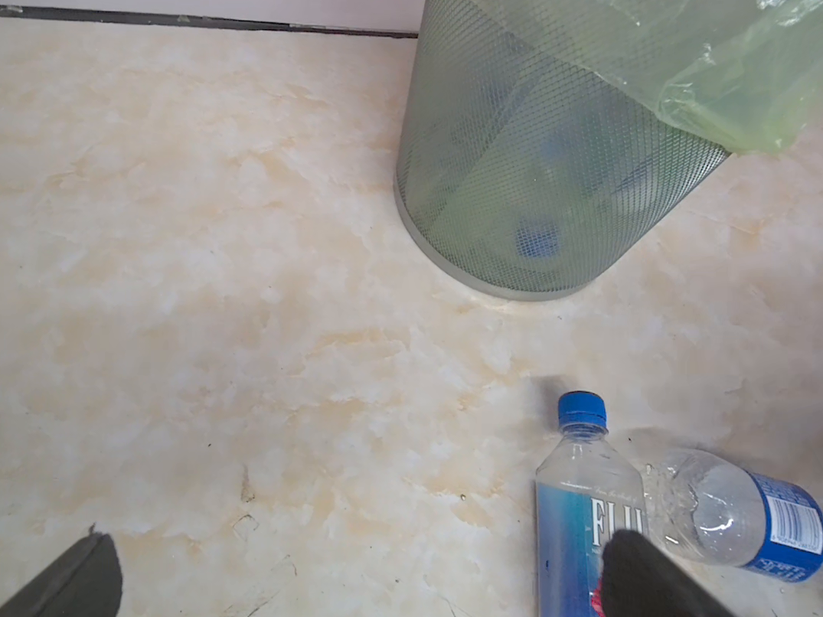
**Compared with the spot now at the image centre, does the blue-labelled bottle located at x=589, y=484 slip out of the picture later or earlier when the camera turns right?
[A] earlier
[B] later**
[B]

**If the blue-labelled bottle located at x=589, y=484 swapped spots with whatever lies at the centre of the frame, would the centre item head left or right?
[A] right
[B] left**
[A]

